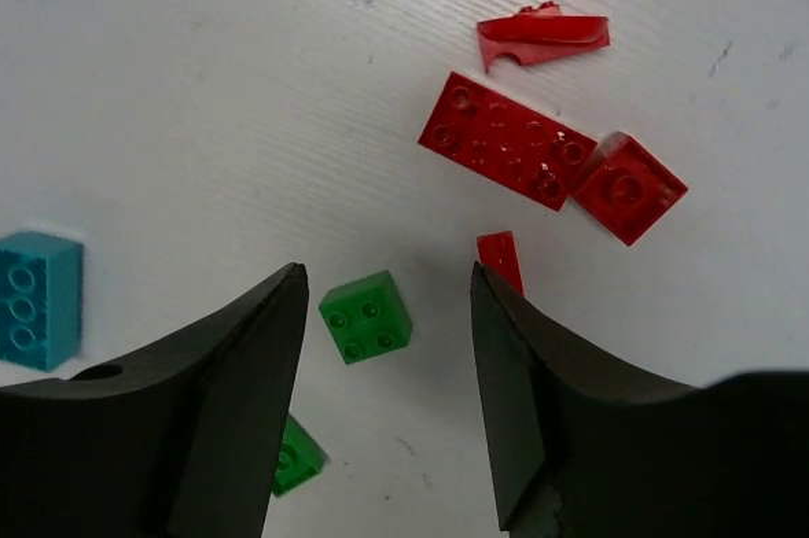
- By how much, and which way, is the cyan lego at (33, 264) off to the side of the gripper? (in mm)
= 171 to the left
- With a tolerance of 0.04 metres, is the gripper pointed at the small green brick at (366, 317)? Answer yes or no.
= No
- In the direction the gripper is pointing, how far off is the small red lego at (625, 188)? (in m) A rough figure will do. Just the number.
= 0.06
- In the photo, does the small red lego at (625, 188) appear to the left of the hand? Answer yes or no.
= No
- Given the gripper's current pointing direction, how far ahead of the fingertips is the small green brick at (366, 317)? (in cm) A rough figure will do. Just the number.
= 3
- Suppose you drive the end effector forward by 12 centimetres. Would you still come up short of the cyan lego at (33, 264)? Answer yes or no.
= No
